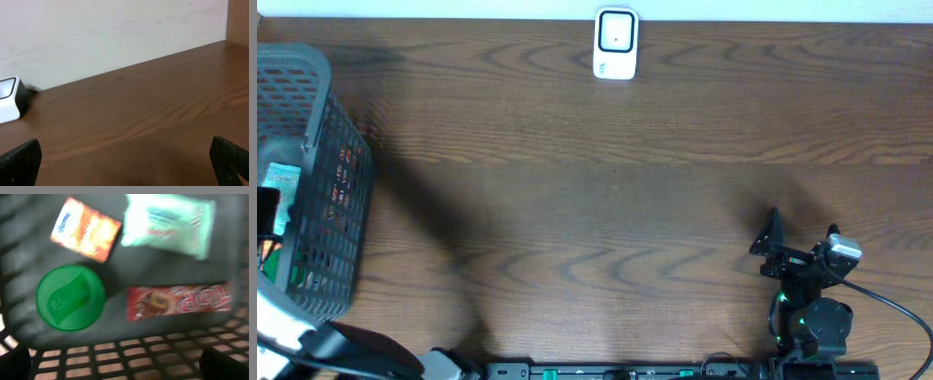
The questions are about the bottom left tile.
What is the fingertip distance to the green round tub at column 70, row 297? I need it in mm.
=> 87
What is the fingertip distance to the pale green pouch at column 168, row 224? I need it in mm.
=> 205
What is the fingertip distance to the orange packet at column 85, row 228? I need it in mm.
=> 165
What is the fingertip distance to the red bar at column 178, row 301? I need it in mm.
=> 198
